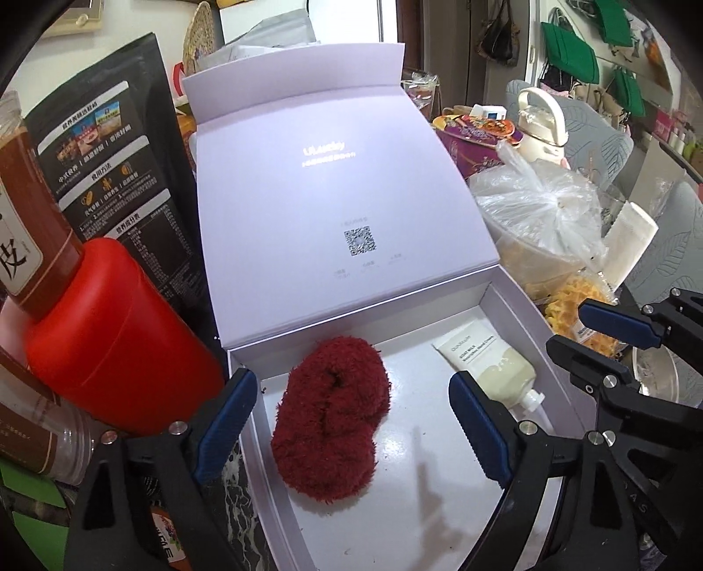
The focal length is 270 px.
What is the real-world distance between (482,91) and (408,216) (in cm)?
276.8

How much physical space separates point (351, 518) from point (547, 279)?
24.0 centimetres

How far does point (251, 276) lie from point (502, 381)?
19.6cm

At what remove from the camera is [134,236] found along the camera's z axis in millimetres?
154

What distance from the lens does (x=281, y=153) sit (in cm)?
19.4

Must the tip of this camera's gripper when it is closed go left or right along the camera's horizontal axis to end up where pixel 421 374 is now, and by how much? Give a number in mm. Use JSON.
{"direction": "right", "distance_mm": 57}

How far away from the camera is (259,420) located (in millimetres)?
168

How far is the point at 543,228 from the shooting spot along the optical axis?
174 mm

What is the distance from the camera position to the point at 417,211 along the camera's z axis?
0.195 metres

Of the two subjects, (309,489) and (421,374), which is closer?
(309,489)

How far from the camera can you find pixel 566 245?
0.546ft

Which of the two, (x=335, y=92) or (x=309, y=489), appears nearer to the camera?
(x=309, y=489)

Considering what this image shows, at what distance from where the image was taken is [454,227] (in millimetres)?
196

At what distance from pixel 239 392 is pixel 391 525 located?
0.142m

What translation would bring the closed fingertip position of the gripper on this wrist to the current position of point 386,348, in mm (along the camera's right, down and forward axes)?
(31, 7, 87)

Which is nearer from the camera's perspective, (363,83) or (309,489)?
(309,489)

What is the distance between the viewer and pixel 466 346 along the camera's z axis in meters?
0.207

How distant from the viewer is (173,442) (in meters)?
0.060

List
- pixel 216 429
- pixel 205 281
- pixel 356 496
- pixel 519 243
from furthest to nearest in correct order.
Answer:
pixel 205 281 → pixel 519 243 → pixel 356 496 → pixel 216 429

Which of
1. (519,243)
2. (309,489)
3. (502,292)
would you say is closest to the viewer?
(309,489)

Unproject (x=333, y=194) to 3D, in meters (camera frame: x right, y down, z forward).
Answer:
(-0.012, -0.077, 0.190)

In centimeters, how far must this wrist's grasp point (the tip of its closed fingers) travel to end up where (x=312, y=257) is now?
8.3

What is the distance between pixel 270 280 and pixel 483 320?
186mm

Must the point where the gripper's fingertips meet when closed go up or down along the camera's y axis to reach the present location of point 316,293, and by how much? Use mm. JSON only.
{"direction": "up", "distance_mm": 37}

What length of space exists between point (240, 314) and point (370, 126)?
193 millimetres

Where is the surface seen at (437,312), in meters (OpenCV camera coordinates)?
(0.072, 0.013, 0.215)

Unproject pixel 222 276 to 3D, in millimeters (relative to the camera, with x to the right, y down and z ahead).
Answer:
(-88, -14, 171)
